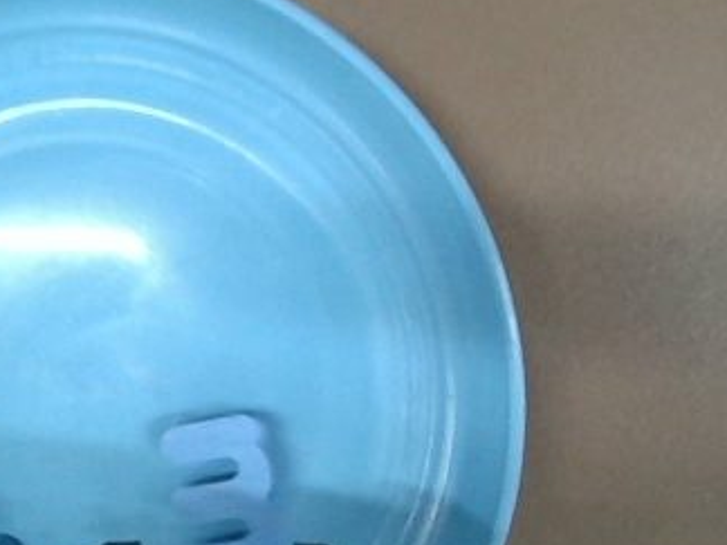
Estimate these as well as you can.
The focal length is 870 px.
Euclidean the spot at pixel <606, 66>–the blue plate located at <59, 196> ... 13.1cm.
real distance the spot at pixel <465, 400> to the spot at pixel <216, 220> ... 7.0cm.
direct distance the spot at pixel <203, 207>–the spot at pixel <362, 93> ... 4.7cm.
